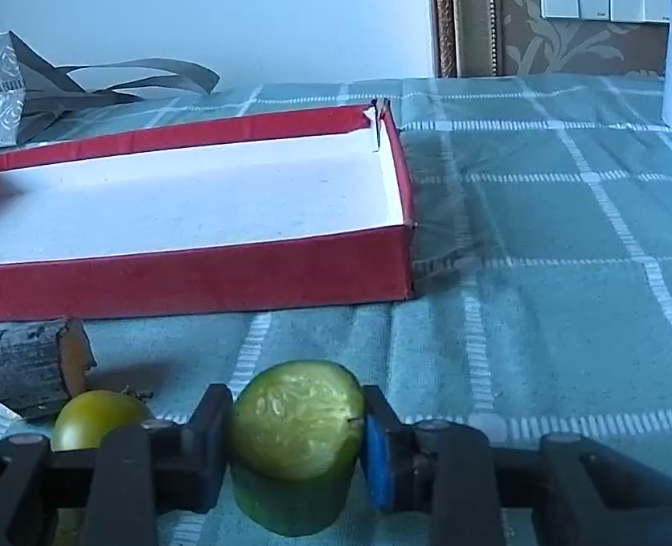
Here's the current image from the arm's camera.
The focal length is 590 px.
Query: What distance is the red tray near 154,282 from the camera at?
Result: about 0.243 metres
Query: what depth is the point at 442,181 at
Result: about 0.363 metres
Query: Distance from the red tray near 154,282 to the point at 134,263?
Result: about 0.012 metres
